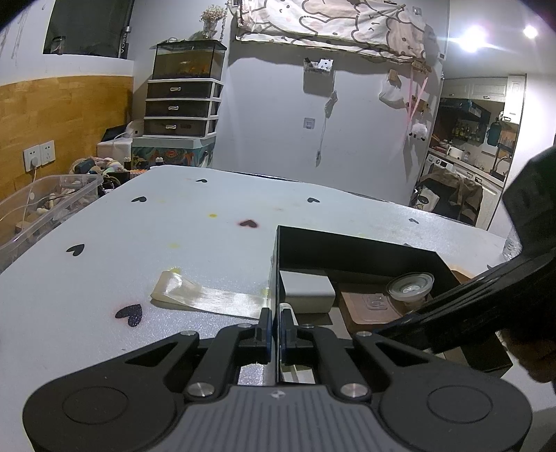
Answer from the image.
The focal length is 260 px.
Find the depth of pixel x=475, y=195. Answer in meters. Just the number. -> 1.150
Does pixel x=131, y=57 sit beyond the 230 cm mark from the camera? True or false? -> False
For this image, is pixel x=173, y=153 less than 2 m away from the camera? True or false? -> True
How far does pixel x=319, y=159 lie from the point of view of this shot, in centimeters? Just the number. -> 127.9
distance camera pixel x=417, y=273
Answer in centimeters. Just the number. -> 28.1
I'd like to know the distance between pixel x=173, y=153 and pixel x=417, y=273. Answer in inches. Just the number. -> 42.0
